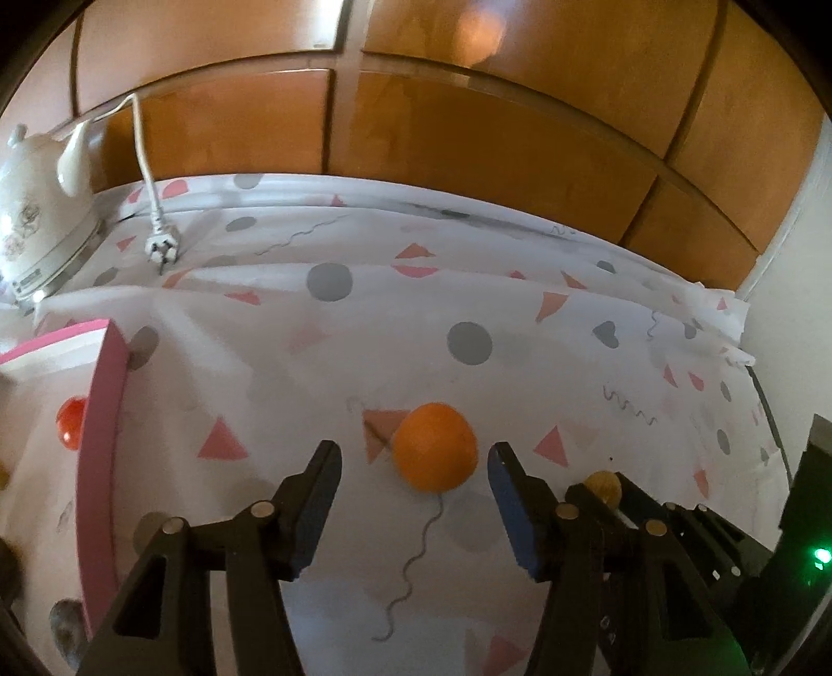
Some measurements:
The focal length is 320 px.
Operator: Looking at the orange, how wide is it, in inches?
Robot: 1.5 in or so.
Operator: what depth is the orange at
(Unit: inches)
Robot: It's about 5.0 in away.
